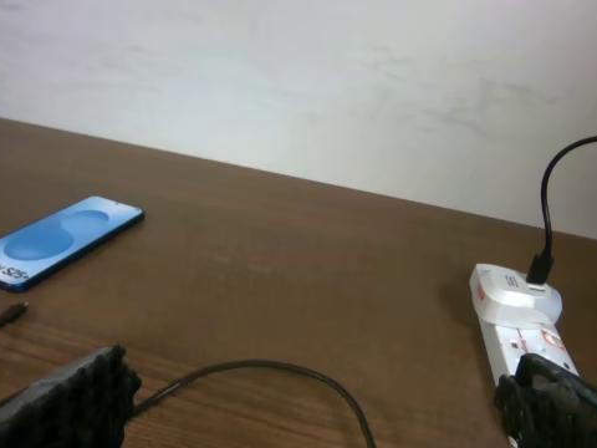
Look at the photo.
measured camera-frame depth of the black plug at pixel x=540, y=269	34.2 centimetres
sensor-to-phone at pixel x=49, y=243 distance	39.8 centimetres
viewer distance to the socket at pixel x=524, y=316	33.4 centimetres
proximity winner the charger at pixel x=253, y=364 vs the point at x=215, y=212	The charger at pixel x=253, y=364
